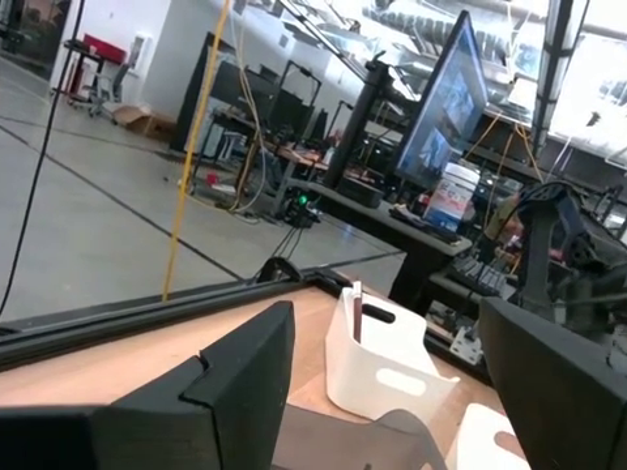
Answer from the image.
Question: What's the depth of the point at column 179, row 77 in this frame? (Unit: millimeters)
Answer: Somewhere near 5955mm.

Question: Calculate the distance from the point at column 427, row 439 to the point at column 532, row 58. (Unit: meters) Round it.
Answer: ~5.00m

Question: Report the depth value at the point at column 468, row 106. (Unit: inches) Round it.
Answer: 55in, roughly.

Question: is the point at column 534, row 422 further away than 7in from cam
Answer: Nope.

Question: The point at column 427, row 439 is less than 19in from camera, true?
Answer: Yep.

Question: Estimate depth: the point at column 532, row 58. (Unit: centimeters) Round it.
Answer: The point at column 532, row 58 sits about 432cm away.

